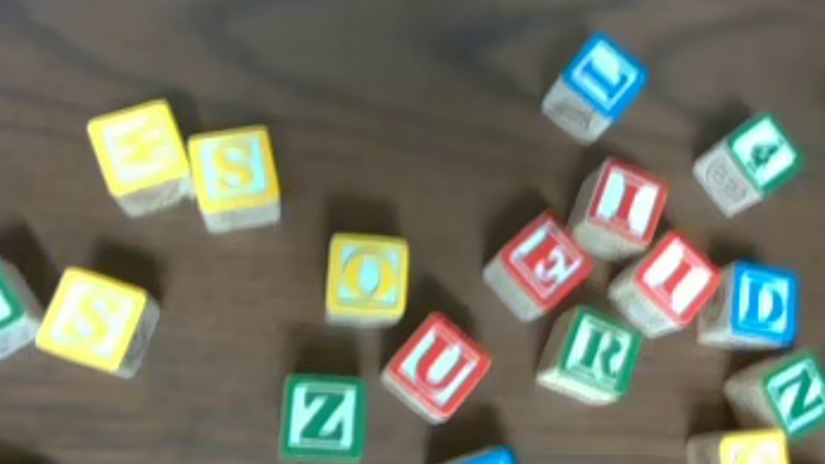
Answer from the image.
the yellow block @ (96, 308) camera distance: 274 mm
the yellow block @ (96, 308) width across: 30 mm
